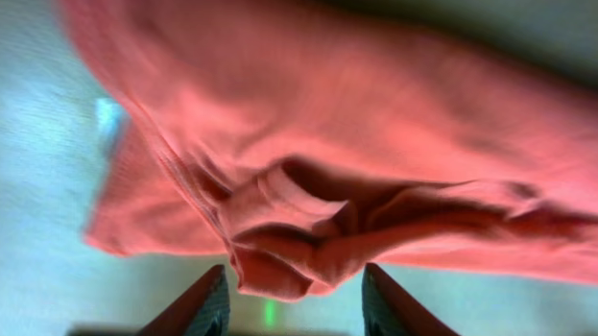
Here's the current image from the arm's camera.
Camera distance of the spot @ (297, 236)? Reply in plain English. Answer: Looks like 6.0 in.
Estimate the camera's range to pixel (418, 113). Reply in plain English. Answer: Roughly 4.7 in from the viewpoint.
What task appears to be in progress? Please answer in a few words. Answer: Handling or folding a cloth item.
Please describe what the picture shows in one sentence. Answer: The picture shows a blurry view of a wrinkled red cloth lying on a pale surface, with two dark gripper fingers at the bottom edge.
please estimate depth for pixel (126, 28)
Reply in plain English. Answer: Pixel (126, 28) sits about 4.1 in away.
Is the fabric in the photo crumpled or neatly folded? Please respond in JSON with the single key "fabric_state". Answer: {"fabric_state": "crumpled"}
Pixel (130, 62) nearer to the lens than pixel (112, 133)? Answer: yes
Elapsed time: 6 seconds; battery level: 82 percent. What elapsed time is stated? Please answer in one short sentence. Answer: The stated elapsed time is 6 seconds.
